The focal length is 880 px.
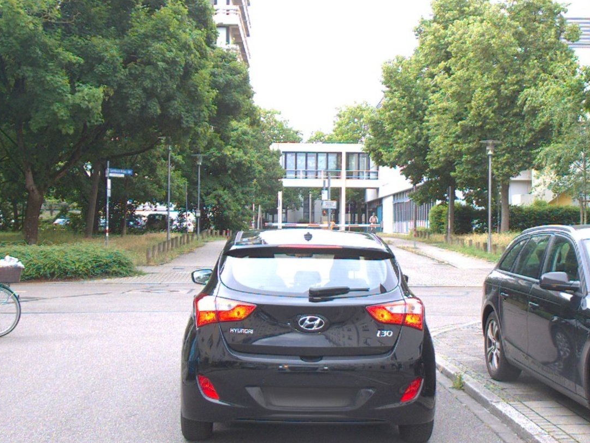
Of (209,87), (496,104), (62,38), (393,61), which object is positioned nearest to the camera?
(62,38)

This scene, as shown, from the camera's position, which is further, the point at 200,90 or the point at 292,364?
the point at 200,90

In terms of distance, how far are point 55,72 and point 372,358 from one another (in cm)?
2263

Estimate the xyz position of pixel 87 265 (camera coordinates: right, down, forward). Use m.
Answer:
(-5.63, 1.14, 23.94)

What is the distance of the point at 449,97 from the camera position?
4865 centimetres

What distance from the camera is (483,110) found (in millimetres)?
41438

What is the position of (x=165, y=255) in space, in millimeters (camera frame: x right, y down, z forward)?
(-4670, 1186, 31907)

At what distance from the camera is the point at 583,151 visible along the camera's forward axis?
108ft

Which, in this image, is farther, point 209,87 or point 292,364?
point 209,87

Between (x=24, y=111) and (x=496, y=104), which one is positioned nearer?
(x=24, y=111)

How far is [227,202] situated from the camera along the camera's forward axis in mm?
56000

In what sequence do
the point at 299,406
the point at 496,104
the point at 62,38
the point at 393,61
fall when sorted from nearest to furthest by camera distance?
the point at 299,406
the point at 62,38
the point at 496,104
the point at 393,61

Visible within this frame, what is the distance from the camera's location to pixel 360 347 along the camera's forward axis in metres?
5.65

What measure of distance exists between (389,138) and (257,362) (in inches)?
1803

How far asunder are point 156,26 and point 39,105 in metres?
4.44

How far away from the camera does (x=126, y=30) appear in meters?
29.9

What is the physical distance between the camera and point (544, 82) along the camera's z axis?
1340 inches

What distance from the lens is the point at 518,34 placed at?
42.5 m

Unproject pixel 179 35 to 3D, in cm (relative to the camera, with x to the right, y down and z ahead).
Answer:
(-378, -577, 2879)

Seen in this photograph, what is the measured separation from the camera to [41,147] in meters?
33.0

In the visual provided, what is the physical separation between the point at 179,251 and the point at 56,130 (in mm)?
9678

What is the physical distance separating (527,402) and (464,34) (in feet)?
133

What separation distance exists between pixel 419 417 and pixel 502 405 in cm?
192
